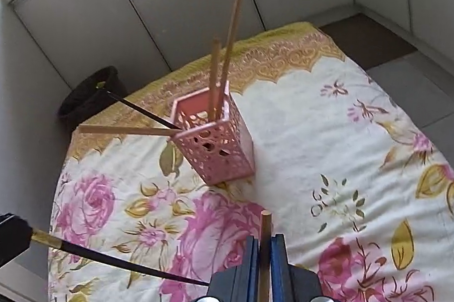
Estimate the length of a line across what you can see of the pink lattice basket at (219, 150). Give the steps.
Physical size ≈ 12.1 cm
Edge pixels: (194, 92), (227, 180)
Size in the image = √((227 - 194)² + (180 - 92)²) = 94 px
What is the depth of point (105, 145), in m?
0.552
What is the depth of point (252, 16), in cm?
107.3
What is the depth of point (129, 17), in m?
0.926
